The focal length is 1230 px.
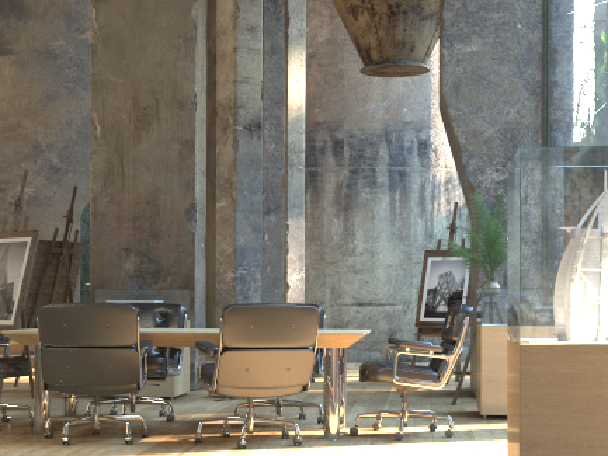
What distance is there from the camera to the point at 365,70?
14859 mm

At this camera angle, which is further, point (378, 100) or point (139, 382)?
point (378, 100)

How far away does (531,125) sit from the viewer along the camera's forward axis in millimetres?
11650

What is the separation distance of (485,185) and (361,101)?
740cm

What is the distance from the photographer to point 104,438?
795 centimetres

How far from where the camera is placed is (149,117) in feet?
41.1

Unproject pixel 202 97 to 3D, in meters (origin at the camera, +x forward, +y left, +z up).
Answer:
(12.89, 1.06, 1.35)

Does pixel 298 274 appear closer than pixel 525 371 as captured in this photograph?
No

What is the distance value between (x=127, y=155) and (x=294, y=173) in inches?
161

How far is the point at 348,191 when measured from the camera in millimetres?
18777

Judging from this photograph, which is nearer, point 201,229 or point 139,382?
point 139,382

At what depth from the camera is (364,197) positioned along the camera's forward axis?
18.8 metres

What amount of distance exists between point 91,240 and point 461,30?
4.19 meters

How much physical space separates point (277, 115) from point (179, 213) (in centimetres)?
179

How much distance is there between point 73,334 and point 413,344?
2.19m

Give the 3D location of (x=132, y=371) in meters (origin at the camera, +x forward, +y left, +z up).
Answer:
(7.59, 1.07, -0.89)

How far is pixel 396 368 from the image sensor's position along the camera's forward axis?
8059 mm

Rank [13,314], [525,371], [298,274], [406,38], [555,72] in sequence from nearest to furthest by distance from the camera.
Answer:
1. [525,371]
2. [13,314]
3. [406,38]
4. [298,274]
5. [555,72]

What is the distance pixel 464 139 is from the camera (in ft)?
38.4

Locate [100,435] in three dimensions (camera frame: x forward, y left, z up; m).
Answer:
(8.11, 1.36, -1.39)

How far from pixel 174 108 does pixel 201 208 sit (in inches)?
41.8

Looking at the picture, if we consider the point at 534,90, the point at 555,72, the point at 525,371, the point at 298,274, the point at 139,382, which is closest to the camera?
the point at 525,371

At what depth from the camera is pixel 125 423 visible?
25.1 feet
